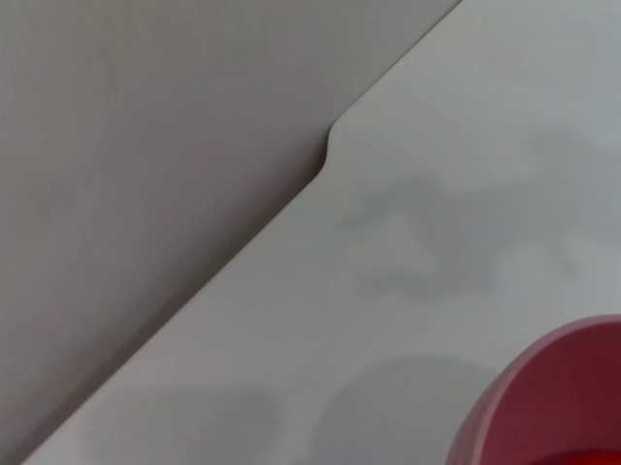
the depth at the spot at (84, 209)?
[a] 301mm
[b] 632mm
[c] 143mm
a
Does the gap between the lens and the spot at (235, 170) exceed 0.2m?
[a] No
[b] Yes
b
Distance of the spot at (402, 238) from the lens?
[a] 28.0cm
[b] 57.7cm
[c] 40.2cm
c
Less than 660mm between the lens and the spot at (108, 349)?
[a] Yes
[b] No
a
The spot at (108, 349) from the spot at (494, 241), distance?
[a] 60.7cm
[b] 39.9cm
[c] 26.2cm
c
